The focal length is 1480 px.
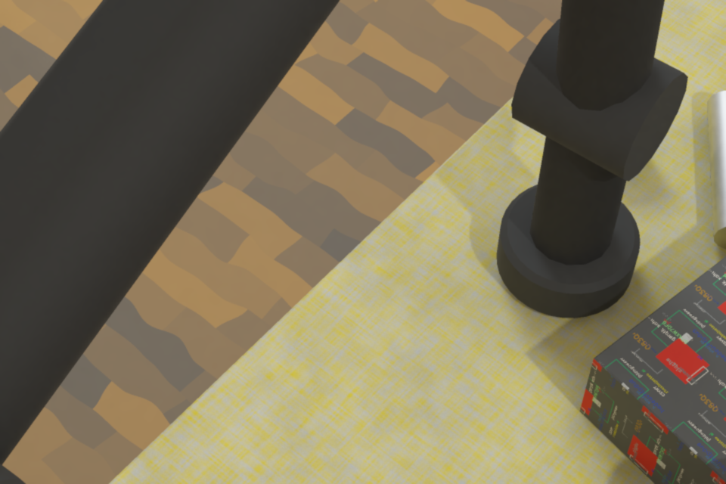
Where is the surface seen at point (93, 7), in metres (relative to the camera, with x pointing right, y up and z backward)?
(-0.426, 0.371, -2.343)

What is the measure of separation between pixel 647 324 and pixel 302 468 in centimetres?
21.1

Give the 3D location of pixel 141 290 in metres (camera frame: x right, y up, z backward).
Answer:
(-0.304, -0.067, -2.035)

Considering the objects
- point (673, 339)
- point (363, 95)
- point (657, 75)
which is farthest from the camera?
point (363, 95)

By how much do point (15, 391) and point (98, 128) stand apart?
6.6cm

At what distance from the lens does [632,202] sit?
0.957 metres

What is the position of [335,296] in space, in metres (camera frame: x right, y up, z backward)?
(-0.017, -0.033, -0.913)

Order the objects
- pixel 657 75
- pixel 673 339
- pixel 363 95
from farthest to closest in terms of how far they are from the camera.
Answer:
pixel 363 95 > pixel 673 339 > pixel 657 75

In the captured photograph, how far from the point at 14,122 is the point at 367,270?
1.853 ft

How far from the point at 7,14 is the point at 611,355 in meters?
1.719

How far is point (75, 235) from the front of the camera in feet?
1.168

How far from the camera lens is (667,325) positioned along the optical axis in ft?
2.722

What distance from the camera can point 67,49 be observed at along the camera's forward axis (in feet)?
1.246

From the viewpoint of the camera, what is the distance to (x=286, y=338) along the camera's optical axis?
895mm

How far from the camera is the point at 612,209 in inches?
33.49

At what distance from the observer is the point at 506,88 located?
225.3 centimetres

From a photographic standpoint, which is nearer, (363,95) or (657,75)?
(657,75)

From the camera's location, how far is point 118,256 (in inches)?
14.37

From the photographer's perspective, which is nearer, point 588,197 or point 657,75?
point 657,75

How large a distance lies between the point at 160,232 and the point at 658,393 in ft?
1.594

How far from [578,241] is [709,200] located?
13.7 centimetres

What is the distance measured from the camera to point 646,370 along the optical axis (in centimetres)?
81.3
